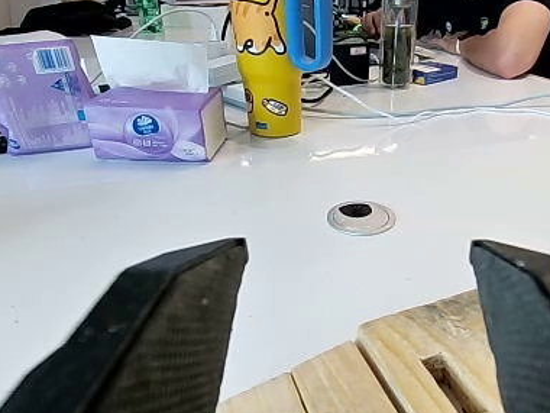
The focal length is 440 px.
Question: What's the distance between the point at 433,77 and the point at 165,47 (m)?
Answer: 0.525 m

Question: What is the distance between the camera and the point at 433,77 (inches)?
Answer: 31.7 in

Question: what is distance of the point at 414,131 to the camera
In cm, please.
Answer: 56.3 cm

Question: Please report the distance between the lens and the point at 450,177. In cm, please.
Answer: 42.9 cm

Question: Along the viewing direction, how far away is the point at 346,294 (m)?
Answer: 0.277 m

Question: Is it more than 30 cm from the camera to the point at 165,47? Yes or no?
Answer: yes

